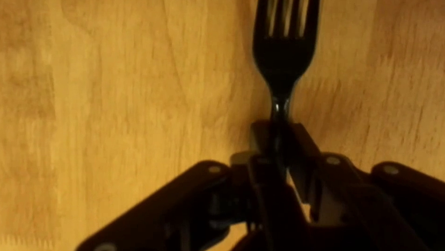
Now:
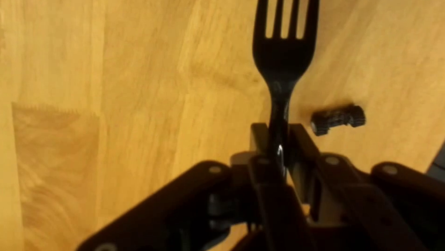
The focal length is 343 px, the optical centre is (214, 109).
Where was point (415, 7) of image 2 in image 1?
out of view
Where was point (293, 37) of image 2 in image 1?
moved
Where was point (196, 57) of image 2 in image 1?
hidden
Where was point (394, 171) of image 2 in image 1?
on the gripper
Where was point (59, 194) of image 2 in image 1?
out of view
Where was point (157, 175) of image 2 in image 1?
out of view
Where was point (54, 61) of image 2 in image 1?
out of view
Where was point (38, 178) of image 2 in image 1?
out of view
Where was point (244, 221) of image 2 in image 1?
on the gripper
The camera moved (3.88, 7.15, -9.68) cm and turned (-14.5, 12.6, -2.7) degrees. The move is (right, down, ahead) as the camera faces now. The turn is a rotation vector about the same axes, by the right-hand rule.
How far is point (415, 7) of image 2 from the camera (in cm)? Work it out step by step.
In image 1: out of view, so can't triangulate
Depth by eye ≈ 30.5 cm
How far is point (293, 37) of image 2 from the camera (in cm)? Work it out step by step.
In image 1: it moved, so can't triangulate
Depth by eye ≈ 15.6 cm
